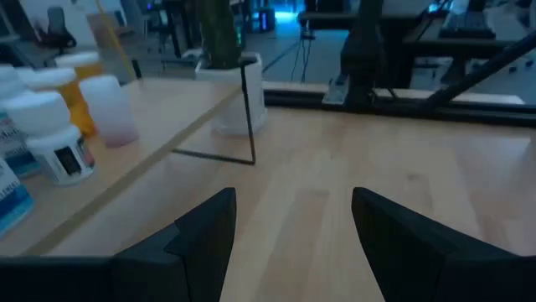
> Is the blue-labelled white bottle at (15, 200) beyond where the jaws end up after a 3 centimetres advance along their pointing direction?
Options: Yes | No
Yes
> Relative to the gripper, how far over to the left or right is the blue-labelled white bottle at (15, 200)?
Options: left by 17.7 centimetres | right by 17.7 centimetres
left by 17.7 centimetres
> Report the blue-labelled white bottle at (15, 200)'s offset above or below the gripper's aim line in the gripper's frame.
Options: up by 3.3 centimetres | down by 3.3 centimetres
down by 3.3 centimetres
